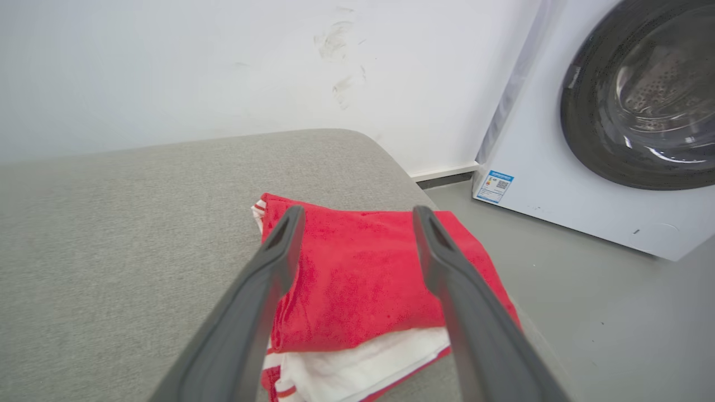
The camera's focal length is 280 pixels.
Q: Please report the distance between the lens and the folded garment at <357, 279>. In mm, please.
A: About 205mm.
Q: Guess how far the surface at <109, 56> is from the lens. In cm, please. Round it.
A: It's about 43cm away.
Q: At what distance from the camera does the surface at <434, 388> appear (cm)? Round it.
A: The surface at <434, 388> sits about 19cm away.
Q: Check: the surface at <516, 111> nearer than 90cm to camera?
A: Yes.
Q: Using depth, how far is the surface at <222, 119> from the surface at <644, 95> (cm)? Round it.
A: Roughly 93cm in a straight line.
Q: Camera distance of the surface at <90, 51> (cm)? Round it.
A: I'd estimate 41cm.
